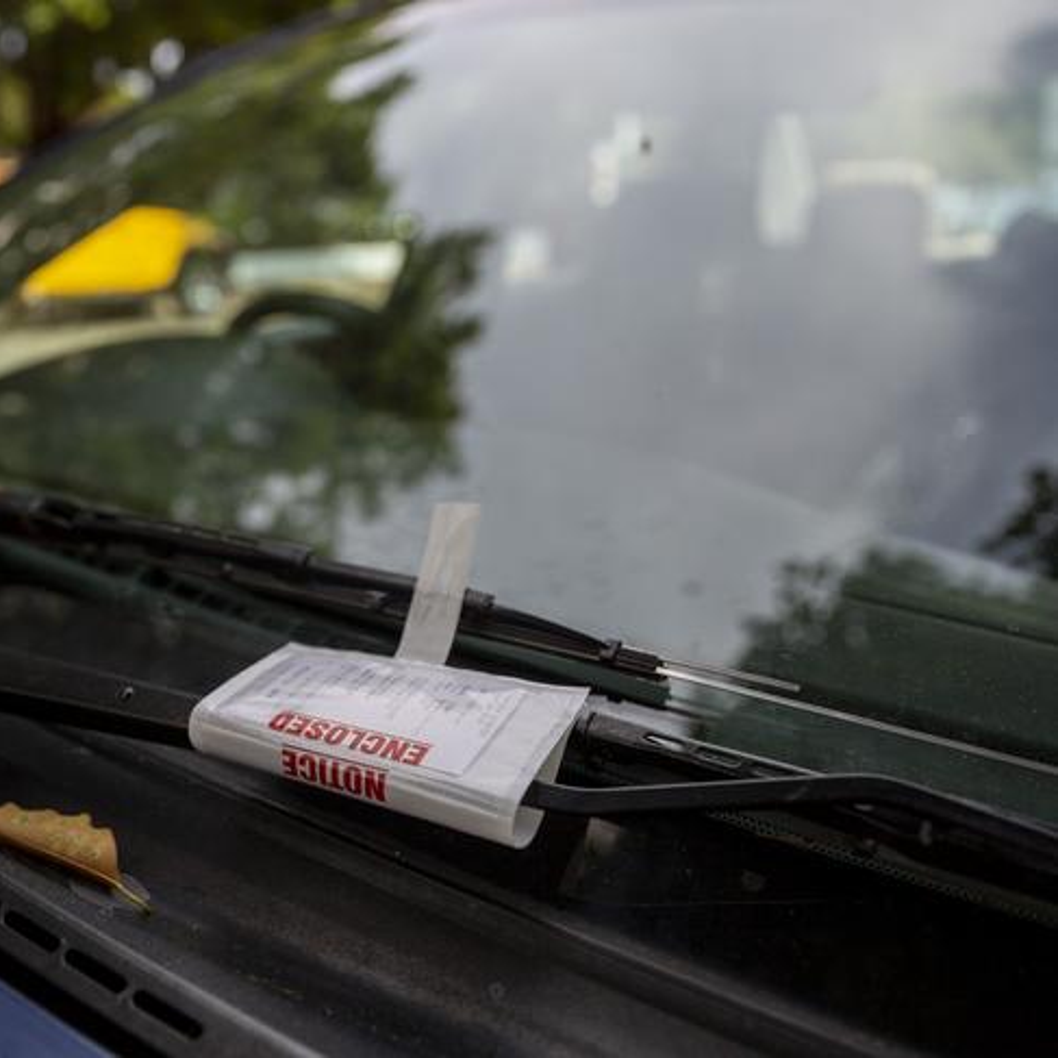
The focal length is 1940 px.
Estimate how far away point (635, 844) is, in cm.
57.5
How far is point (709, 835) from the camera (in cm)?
56.7
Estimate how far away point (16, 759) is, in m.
0.635
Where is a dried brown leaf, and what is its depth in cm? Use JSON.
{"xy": [46, 839], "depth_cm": 58.1}
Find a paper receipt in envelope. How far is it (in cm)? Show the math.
Pixel: (394, 735)
Edges: (198, 704), (559, 757)
Span in the image = √((559 - 198)² + (757 - 704)²) = 365 px
Physical span ≈ 10.9 cm
Depth = focal length × physical span / span in the image = 1940 × 10.9 / 365 = 57.9 cm
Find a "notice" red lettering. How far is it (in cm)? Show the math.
Pixel: (335, 774)
Edges: (281, 759), (385, 789)
Span in the image = √((385 - 281)² + (789 - 759)²) = 108 px
Physical span ≈ 3.2 cm
Depth = focal length × physical span / span in the image = 1940 × 3.2 / 108 = 57.5 cm
